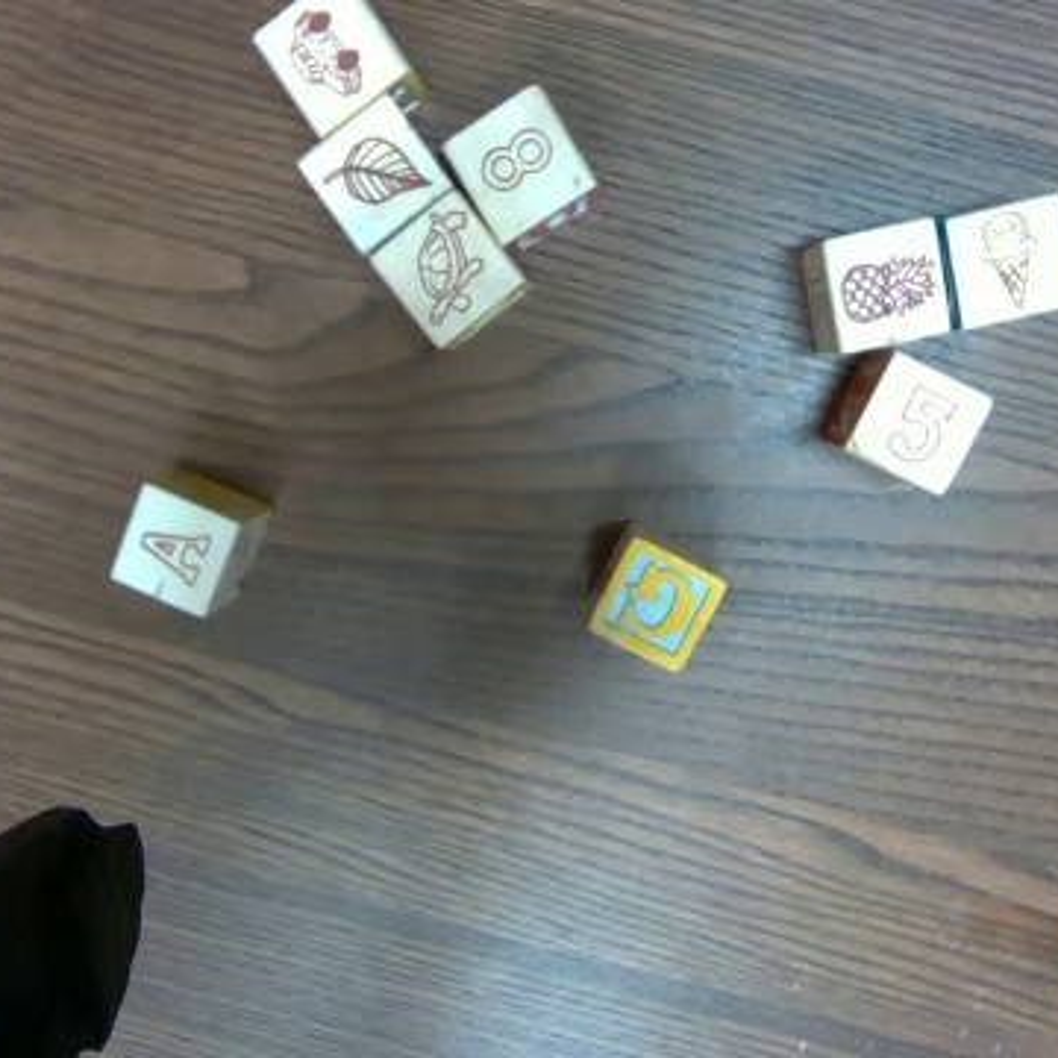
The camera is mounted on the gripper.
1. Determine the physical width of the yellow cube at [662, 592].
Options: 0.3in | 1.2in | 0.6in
1.2in
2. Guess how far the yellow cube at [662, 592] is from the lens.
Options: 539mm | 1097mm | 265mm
265mm
